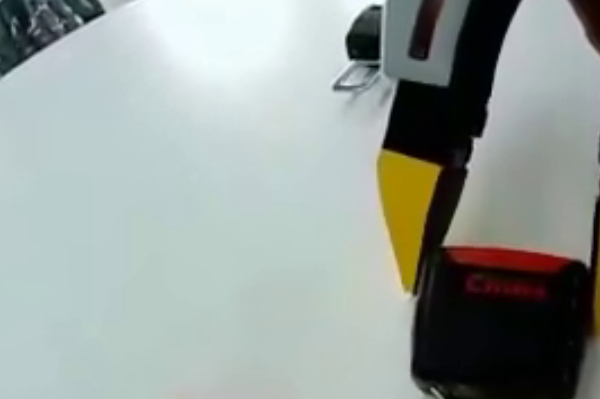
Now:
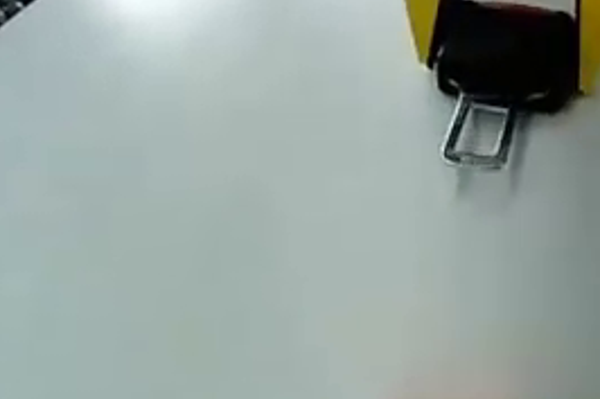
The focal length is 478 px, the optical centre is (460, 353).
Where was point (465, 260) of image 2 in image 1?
[248, 298]
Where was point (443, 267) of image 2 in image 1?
[231, 302]
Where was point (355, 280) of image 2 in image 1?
[175, 308]
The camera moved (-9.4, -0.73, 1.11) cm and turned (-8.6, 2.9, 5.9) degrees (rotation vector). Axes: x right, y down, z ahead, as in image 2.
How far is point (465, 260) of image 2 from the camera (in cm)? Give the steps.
Same point in image 1: (248, 298)
Lens distortion: too large to triangulate
Estimated depth ≈ 15.0 cm
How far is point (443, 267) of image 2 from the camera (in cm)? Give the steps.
Same point in image 1: (231, 302)
Lens distortion: too large to triangulate
Estimated depth ≈ 15.0 cm
